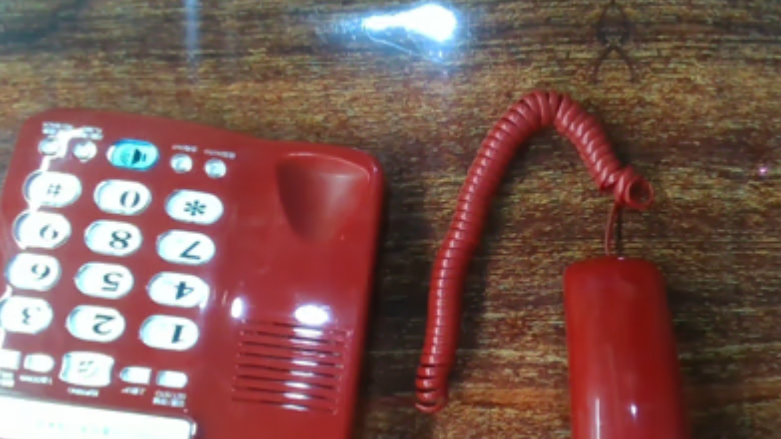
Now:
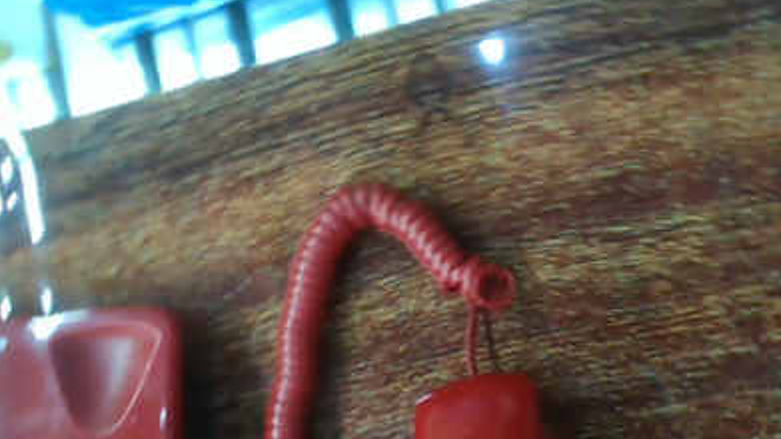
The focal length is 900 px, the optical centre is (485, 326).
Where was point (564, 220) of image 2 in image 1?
[694, 154]
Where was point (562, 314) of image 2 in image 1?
[678, 225]
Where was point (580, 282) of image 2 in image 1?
[697, 203]
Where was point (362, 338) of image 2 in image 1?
[517, 214]
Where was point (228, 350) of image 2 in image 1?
[405, 202]
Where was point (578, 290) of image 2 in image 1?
[694, 209]
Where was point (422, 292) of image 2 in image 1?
[572, 187]
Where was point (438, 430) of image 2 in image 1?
[592, 289]
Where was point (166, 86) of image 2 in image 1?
out of view
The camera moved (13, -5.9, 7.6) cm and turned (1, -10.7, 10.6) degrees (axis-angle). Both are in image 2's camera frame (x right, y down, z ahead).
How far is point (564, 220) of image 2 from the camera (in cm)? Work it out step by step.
Same point in image 1: (694, 154)
Lens distortion: small
Without the rotation = (694, 154) rotated by (-1, 10.7, -10.6) degrees = (842, 107)
Parallax in x = 842 - 564 = 278 px
Pixels from centre = 842 - 485 = 357 px
Depth = (focal length * move right - pixels from centre * move ahead) / parallax = (900 * 13 - 357 * 7.6) / 278 = (11700 - 2713.2) / 278 = 8986.8 / 278 = 32.3 cm
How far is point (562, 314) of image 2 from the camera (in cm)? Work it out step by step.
Same point in image 1: (678, 225)
Lens distortion: small
Without the rotation = (678, 225) rotated by (-1, 10.7, -10.6) degrees = (839, 184)
Parallax in x = 839 - 562 = 277 px
Pixels from centre = 839 - 485 = 354 px
Depth = (focal length * move right - pixels from centre * move ahead) / parallax = (900 * 13 - 354 * 7.6) / 277 = (11700 - 2690.4) / 277 = 9009.6 / 277 = 32.5 cm
